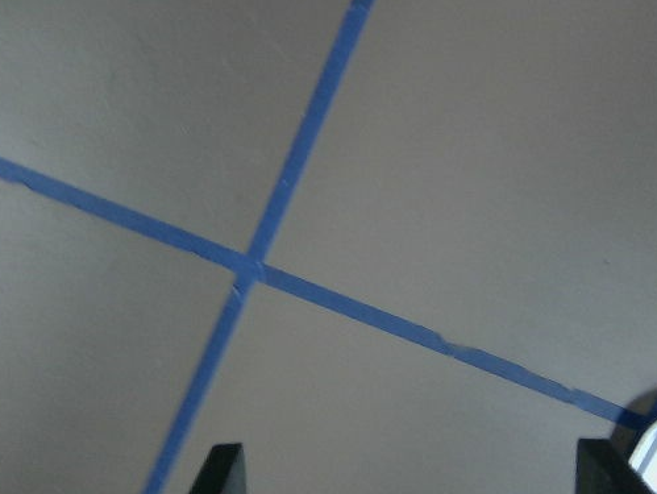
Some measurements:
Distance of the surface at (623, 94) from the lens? Approximately 11.6 in.
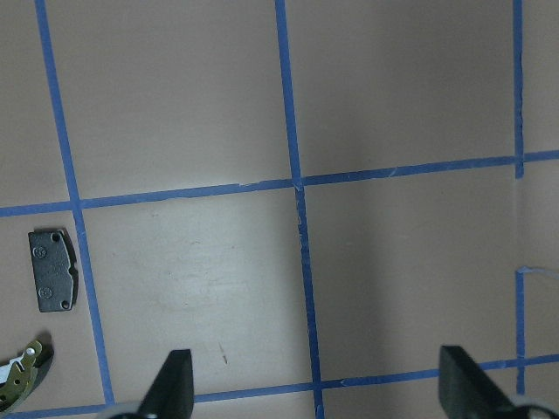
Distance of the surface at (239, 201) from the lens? Approximately 17.4 in.
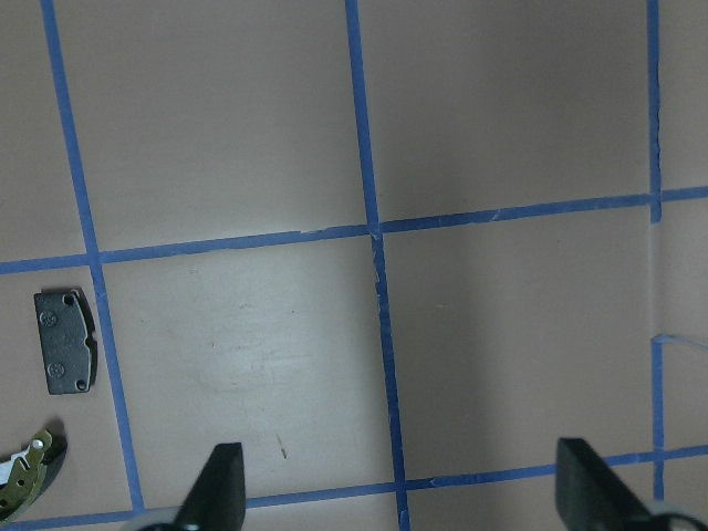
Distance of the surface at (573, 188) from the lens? Approximately 17.2 in.
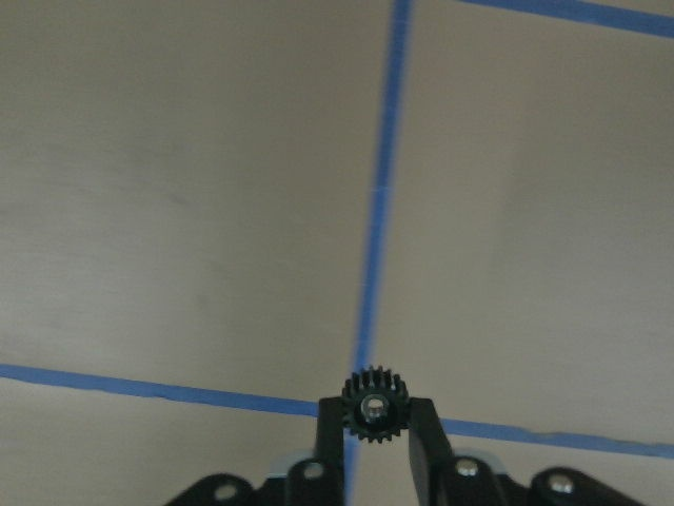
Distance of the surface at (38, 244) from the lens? Approximately 10.6 in.
